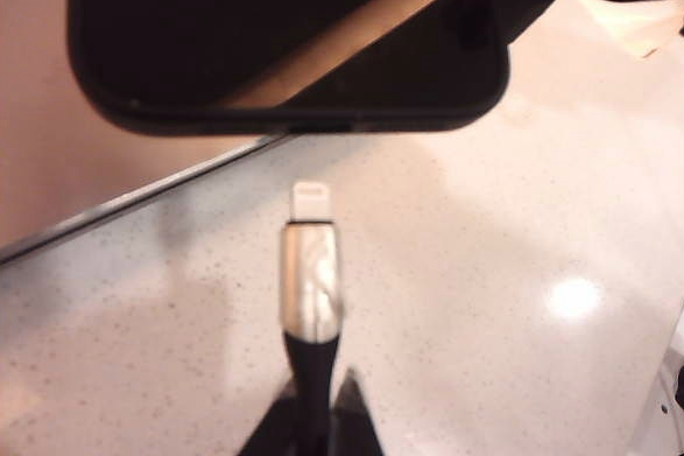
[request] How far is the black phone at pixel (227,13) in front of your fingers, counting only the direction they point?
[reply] About 0.03 m, forward only.
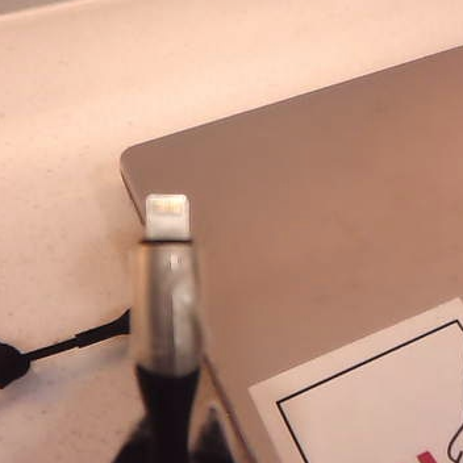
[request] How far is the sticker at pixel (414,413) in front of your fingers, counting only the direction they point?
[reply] About 0.08 m, forward only.
